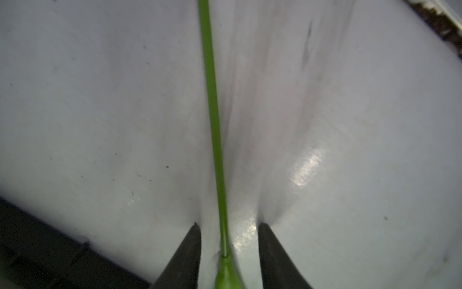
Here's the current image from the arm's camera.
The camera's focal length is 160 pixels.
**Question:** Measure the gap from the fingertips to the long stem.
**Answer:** The long stem is located 10.5 cm from the end effector's fingertips.

